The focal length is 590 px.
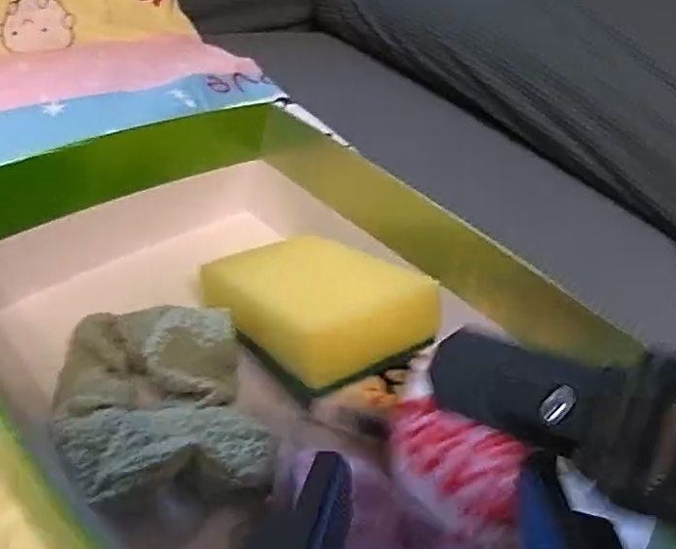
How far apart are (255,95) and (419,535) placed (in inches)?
16.14

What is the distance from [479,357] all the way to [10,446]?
11.3 centimetres

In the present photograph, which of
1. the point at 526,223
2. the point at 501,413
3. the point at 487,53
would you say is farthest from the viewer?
the point at 487,53

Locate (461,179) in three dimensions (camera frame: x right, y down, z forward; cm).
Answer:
(10.0, -7.9, 48.0)

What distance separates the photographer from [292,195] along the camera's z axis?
316mm

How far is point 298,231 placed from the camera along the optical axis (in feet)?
1.06

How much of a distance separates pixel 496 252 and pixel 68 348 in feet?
0.60

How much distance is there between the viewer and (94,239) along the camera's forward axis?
264mm

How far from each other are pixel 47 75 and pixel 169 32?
0.535 feet

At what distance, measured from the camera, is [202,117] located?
0.28 meters

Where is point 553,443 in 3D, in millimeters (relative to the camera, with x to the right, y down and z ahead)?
(37, 30, 96)

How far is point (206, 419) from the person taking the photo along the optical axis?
0.18 meters

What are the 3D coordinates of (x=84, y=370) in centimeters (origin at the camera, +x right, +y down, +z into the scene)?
(-9.8, 3.4, 21.1)

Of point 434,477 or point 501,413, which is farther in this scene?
point 434,477

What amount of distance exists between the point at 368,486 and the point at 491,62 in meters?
0.53

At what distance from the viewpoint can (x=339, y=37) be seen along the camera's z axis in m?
0.71

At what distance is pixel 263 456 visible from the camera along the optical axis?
0.18 m

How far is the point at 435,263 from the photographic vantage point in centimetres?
27.0

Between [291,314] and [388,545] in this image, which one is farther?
[291,314]

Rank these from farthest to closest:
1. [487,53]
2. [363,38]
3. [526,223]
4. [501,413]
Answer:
[363,38], [487,53], [526,223], [501,413]

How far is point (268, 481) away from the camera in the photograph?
0.17 m

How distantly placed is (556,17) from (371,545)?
1.864 feet
